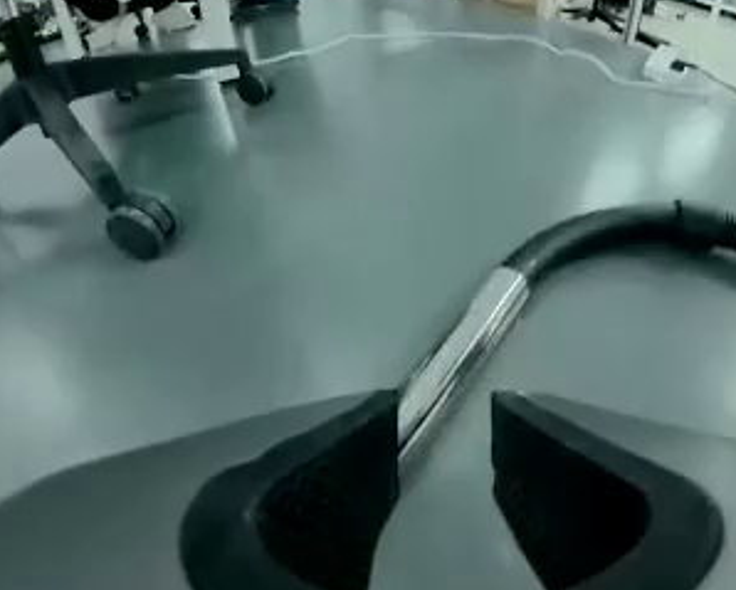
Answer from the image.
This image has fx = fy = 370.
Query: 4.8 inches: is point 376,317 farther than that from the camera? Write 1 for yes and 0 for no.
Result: 1
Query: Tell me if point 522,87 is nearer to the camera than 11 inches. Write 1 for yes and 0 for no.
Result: 0
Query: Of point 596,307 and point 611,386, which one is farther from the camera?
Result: Point 596,307.
